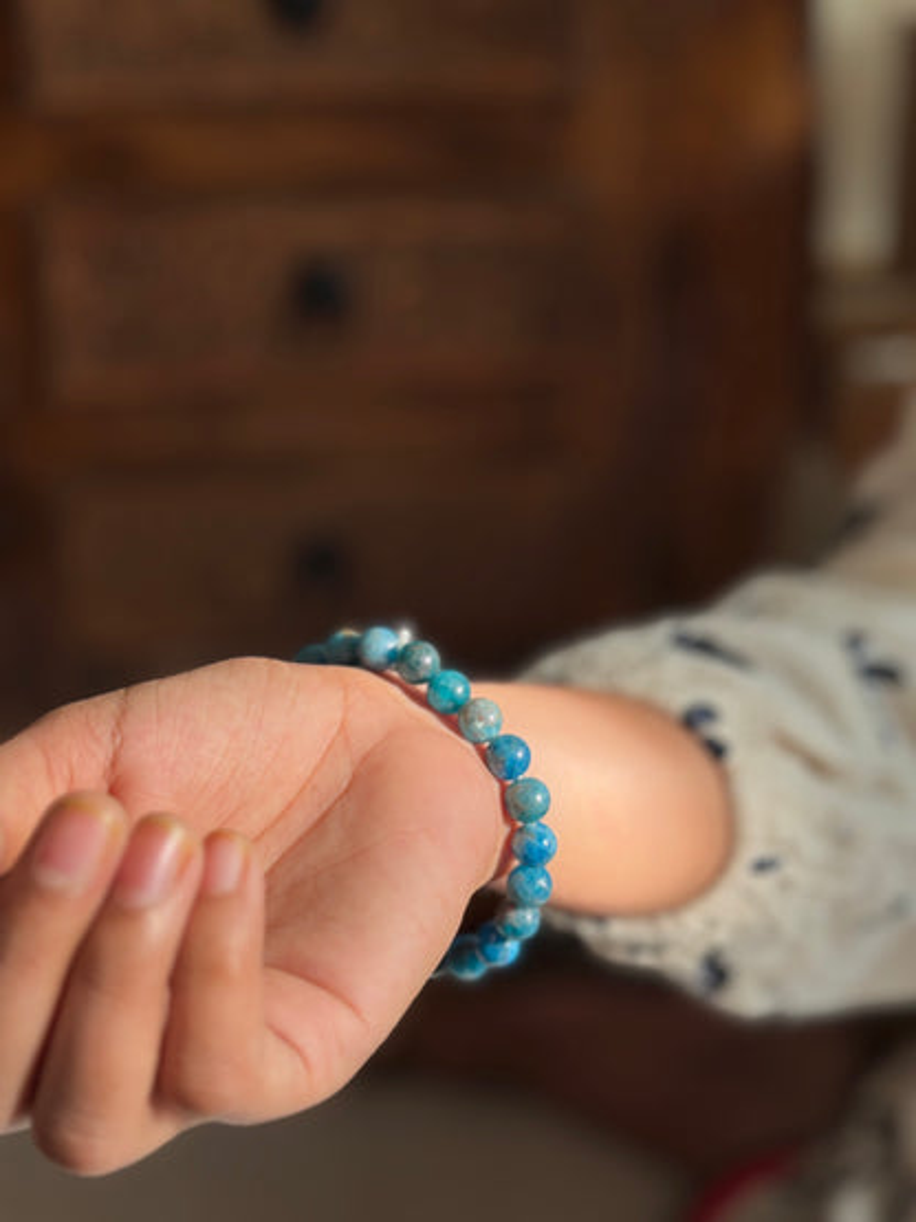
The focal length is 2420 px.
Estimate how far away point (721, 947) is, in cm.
49.3
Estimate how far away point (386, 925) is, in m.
0.361
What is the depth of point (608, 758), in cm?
47.2
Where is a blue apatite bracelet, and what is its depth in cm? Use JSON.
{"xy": [498, 760], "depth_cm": 41.5}
